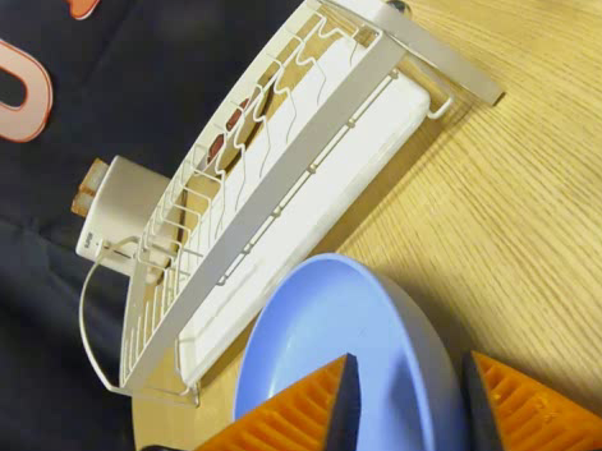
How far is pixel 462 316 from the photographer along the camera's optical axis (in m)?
0.180

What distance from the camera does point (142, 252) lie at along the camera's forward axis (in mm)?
442

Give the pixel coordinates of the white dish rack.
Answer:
(286, 174)

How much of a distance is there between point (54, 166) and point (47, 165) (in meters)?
0.019

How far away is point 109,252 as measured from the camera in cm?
59.2

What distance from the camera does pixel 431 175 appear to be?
0.235 m

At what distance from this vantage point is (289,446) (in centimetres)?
9.6

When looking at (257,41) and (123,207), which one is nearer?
(123,207)

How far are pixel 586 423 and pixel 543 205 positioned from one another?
0.116 metres

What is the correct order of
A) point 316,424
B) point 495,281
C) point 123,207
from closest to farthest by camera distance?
point 316,424
point 495,281
point 123,207

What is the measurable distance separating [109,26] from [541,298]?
84.7 centimetres

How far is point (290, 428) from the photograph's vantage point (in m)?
0.105

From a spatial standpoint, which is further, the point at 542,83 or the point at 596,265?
the point at 542,83

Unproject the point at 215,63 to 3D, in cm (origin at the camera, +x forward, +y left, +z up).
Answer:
(75.3, 18.2, 35.3)

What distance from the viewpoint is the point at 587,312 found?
0.127 meters

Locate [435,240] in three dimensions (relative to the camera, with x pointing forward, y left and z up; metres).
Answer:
(0.214, -0.071, -0.010)

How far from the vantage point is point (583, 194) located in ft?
0.478

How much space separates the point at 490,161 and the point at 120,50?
774 mm

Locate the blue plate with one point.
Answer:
[393,429]
